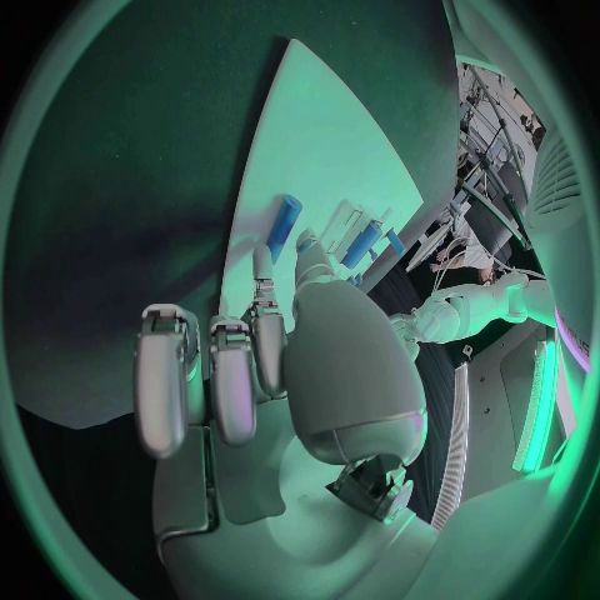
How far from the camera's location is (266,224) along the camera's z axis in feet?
0.426

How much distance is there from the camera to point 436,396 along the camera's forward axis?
1.433m

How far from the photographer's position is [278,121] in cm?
7.5

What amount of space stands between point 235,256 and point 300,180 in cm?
7.2

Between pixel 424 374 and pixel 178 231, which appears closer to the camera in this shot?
pixel 178 231

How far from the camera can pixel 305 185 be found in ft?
0.395

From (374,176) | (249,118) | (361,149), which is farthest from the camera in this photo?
(374,176)

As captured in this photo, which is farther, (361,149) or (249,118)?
(361,149)

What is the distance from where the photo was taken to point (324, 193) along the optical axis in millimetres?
137

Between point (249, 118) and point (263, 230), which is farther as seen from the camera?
point (263, 230)

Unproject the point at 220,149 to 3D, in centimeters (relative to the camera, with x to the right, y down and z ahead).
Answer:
(-4.2, -6.8, 7.5)

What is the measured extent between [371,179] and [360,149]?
45 mm

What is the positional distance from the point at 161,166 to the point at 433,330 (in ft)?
1.593

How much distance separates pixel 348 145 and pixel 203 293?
16.9 cm

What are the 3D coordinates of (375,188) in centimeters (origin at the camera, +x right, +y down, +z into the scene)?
(9.4, -10.4, 16.7)

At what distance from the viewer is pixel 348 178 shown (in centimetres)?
13.6

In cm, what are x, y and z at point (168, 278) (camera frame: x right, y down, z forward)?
(-10.5, -1.4, 11.6)

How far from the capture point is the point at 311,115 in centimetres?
8.0

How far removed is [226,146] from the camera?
76 millimetres

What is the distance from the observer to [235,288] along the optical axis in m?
0.166

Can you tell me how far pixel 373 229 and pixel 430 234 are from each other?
1.708 m

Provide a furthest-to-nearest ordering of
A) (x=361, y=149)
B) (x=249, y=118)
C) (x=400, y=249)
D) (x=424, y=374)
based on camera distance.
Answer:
(x=424, y=374), (x=400, y=249), (x=361, y=149), (x=249, y=118)

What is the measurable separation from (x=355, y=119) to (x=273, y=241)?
101 millimetres
